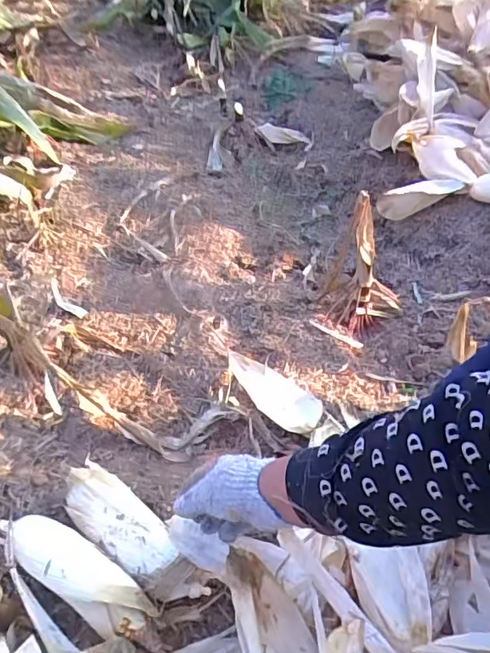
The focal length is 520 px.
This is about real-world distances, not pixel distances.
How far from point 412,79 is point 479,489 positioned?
1.407 m

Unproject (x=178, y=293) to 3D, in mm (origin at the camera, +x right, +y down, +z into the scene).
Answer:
(-141, -69, 1094)

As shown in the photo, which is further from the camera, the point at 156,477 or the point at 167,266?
the point at 167,266

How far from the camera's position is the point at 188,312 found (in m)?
1.043

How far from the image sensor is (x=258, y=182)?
1.514 meters

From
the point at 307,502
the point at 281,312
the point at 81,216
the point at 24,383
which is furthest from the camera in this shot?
the point at 81,216

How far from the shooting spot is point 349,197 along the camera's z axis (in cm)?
140.4

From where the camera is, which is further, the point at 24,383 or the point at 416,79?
the point at 416,79

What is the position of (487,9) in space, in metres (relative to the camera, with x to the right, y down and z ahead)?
(0.729, -0.954, 1.559)

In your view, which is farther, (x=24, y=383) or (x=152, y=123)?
(x=152, y=123)

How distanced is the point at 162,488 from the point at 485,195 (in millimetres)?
957

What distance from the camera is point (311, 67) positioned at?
198.4 cm

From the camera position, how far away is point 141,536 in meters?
0.634

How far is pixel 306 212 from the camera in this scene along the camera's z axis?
54.44 inches

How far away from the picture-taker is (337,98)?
1753 mm

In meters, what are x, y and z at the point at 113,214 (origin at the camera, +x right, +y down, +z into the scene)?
(-0.336, -0.288, 1.327)

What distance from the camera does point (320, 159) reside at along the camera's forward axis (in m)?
1.516

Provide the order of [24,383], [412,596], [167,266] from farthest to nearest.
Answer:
[167,266] > [24,383] > [412,596]

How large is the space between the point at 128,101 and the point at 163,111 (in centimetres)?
18.4

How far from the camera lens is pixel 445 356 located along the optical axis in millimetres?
969

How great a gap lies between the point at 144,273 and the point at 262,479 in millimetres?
772

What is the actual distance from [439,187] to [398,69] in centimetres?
70.5

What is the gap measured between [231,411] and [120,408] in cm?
19.7
